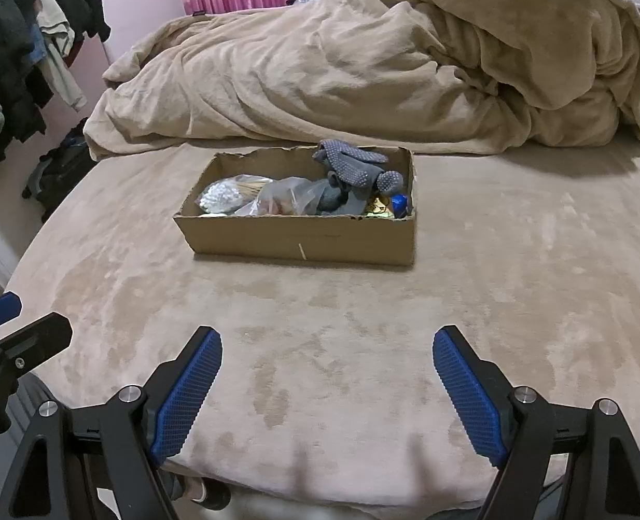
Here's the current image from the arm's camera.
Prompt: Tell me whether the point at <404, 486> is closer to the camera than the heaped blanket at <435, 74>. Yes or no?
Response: Yes.

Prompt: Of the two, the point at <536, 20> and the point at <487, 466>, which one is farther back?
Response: The point at <536, 20>.

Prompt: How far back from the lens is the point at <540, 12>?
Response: 226 millimetres.

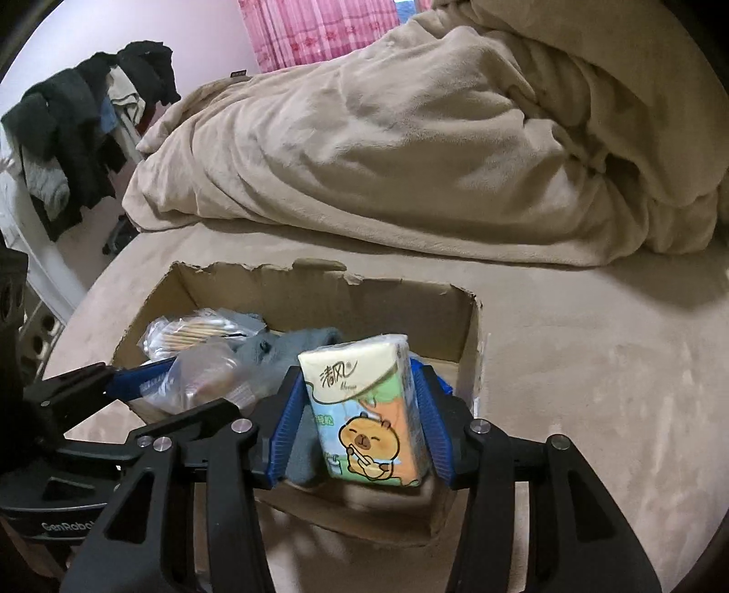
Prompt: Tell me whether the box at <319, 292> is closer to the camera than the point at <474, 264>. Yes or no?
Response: Yes.

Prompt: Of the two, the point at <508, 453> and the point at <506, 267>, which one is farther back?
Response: The point at <506, 267>.

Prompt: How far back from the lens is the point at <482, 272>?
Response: 237 millimetres.

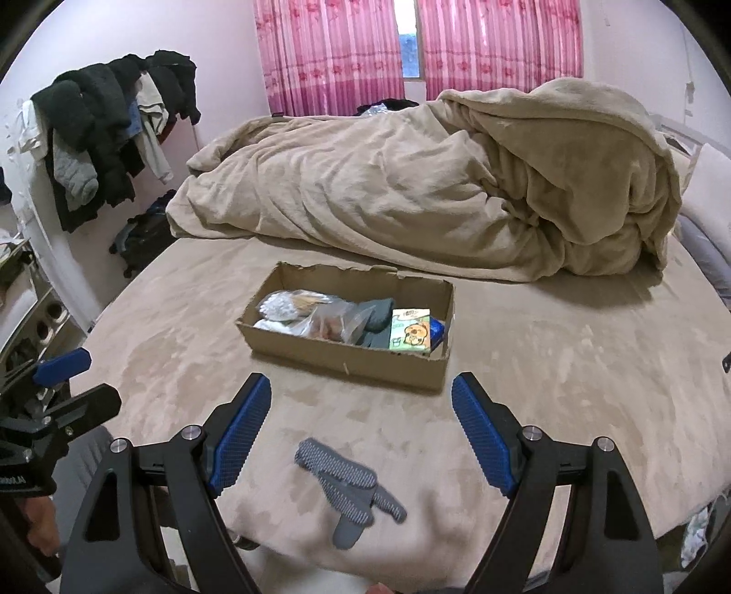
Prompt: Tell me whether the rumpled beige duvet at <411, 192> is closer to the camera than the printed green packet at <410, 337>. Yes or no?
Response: No.

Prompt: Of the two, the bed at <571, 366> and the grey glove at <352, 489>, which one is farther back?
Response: The bed.

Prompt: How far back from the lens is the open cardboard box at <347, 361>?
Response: 304 millimetres.

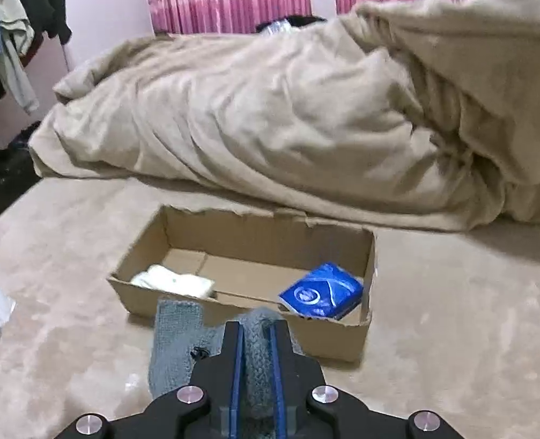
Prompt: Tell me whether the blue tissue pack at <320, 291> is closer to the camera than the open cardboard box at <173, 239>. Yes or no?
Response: Yes.

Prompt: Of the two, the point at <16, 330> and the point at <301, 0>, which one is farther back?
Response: The point at <301, 0>.

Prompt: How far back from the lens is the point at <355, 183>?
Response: 431 millimetres.

